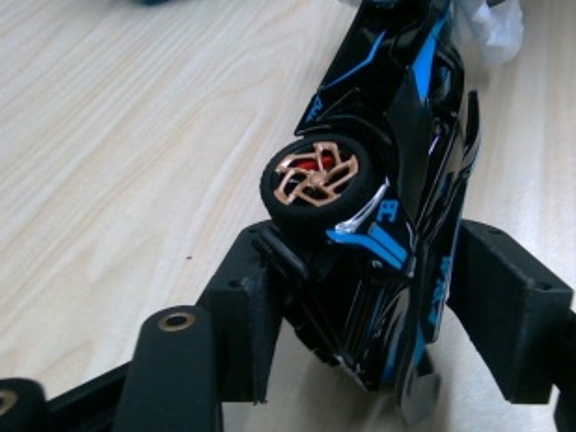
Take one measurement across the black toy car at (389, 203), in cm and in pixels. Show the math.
Actual size ~ 4.1 cm
Edges: (261, 181), (459, 215)
Size in the image = sqrt((459 - 261)**2 + (215 - 181)**2) = 201 px
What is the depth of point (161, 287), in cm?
13.7
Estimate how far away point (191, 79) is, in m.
0.201
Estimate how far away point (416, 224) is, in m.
0.078
